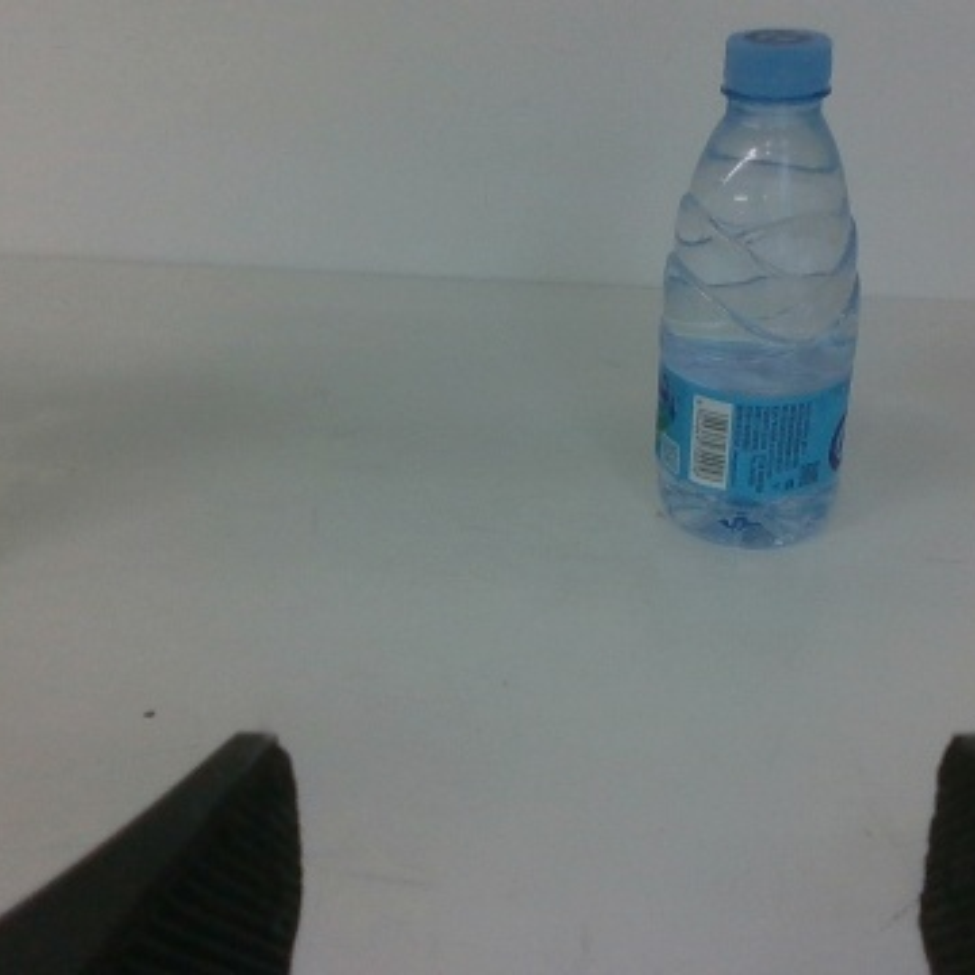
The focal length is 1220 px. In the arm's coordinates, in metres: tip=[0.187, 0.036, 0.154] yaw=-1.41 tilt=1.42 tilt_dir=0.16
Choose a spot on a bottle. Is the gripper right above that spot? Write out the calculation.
Bottle: pixel (762, 293)
Spot straight below the gripper: below the picture
Offset right in the picture ~ 0.056 m
Offset up in the picture ~ 0.270 m
Picture right, in the arm's axes = (cos(yaw), sin(yaw)) = (cos(-1.41), sin(-1.41)) = (0.160, -0.987)
Picture up, in the arm's axes = (-sin(yaw), cos(yaw)) = (0.987, 0.160)
Move = offset right * picture right + offset up * picture up = 0.056 * (0.160, -0.987) + 0.270 * (0.987, 0.160) = (0.275, -0.012) m
Target = tip + move = (0.187, 0.036) + (0.275, -0.012) = (0.462, 0.024) m
Distance to move = sqrt(0.275**2 + (-0.012)**2) = 0.275 m
Lined up (within 0.02 m)? 0.275 >= 0.02, so no
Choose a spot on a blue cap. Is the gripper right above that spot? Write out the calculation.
Blue cap: pixel (775, 58)
Spot straight below the gripper: below the picture
Offset right in the picture ~ 0.055 m
Offset up in the picture ~ 0.274 m
Picture right, in the arm's axes = (cos(yaw), sin(yaw)) = (cos(-1.41), sin(-1.41)) = (0.160, -0.987)
Picture up, in the arm's axes = (-sin(yaw), cos(yaw)) = (0.987, 0.160)
Move = offset right * picture right + offset up * picture up = 0.055 * (0.160, -0.987) + 0.274 * (0.987, 0.160) = (0.279, -0.010) m
Target = tip + move = (0.187, 0.036) + (0.279, -0.010) = (0.466, 0.026) m
Distance to move = sqrt(0.279**2 + (-0.010)**2) = 0.279 m
Lined up (within 0.02 m)? 0.279 >= 0.02, so no
